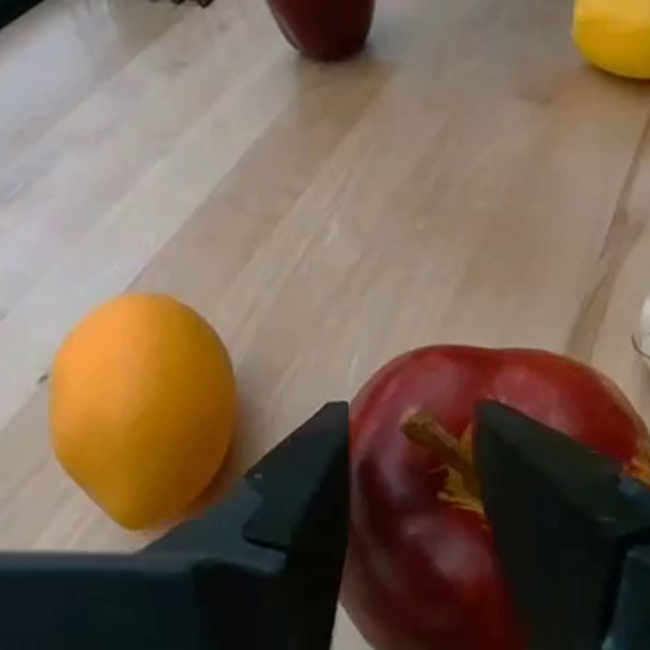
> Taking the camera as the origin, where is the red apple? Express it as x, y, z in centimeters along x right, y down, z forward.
(1.0, 3.2, 10.3)
